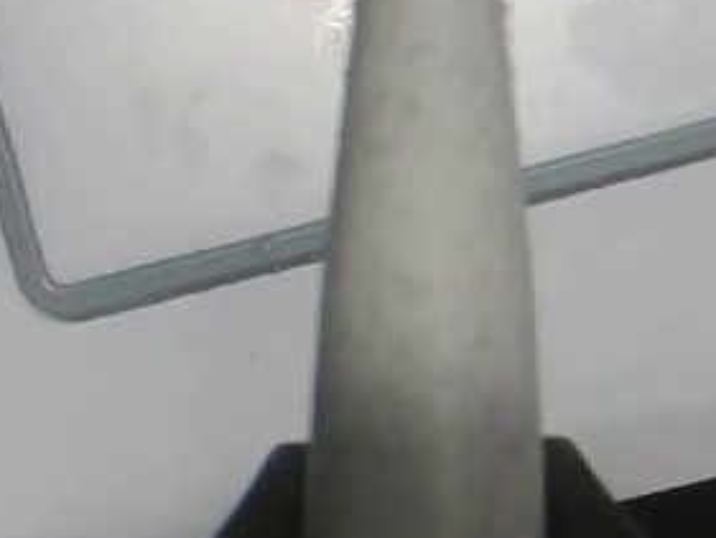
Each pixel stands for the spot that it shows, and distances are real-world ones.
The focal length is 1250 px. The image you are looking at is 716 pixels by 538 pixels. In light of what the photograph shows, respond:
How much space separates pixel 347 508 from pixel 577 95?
241mm

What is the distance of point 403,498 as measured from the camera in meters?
0.092

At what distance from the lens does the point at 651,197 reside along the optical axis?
0.327 m

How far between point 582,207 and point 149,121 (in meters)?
0.114

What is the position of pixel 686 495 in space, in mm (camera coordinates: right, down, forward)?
(87, 60, 327)

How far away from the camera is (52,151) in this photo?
32.2cm

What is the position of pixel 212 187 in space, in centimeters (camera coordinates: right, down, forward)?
(-3.7, -2.1, 32.1)

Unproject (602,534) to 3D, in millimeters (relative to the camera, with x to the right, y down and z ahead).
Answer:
(19, 21, 96)

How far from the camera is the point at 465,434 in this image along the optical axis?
9.3 centimetres

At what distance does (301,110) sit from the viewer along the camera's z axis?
0.320 m

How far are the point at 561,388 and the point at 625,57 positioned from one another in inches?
3.47

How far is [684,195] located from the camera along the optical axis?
12.85 inches

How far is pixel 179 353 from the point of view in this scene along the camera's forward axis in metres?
0.329

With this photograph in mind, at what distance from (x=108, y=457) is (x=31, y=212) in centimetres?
6.6

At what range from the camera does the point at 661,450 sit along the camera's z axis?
32.9 centimetres

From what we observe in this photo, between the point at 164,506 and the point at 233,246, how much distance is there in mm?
71

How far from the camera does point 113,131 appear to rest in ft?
1.053
